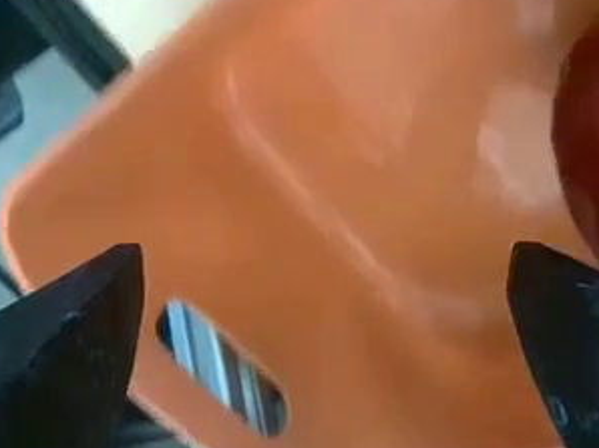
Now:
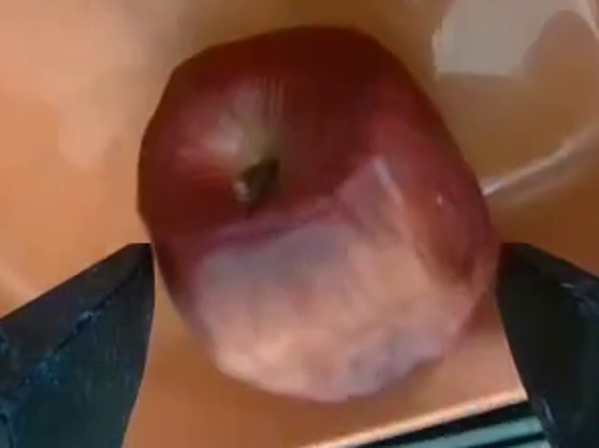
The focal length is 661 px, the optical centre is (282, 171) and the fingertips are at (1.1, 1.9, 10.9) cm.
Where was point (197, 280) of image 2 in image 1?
out of view
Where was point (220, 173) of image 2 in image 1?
out of view
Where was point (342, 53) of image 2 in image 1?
out of view
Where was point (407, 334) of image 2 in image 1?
out of view
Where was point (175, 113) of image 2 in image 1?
[592, 85]
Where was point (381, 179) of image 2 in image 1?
out of view
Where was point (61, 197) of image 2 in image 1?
[426, 197]
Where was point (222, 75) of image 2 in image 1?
out of view
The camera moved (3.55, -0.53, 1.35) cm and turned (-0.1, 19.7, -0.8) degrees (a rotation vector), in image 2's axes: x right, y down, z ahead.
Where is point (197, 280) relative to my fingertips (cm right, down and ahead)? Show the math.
In image 1: out of view, so can't triangulate
Estimated depth ≈ 10.8 cm
Right of the camera = (x - centre x) * depth / focal length = (197 - 282) * 10.8 / 661 = -1.4 cm
Down from the camera = (y - centre y) * depth / focal length = (280 - 171) * 10.8 / 661 = 1.8 cm
Offset = (right, down, depth) - fingertips = (-1.4, 1.8, 10.8) - (1.1, 1.9, 10.9) = (-2.5, -0.1, -0.1) cm
Would the fingertips close on that exact spot? maybe
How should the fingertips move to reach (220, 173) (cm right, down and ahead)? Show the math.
In image 1: out of view, so can't triangulate
Estimated depth ≈ 11.2 cm
Right of the camera = (x - centre x) * depth / focal length = (220 - 282) * 11.2 / 661 = -1.1 cm
Down from the camera = (y - centre y) * depth / focal length = (173 - 171) * 11.2 / 661 = 0.0 cm
Offset = (right, down, depth) - fingertips = (-1.1, 0.0, 11.2) - (1.1, 1.9, 10.9) = (-2.2, -1.9, 0.3) cm
Would the fingertips close on that exact spot? maybe
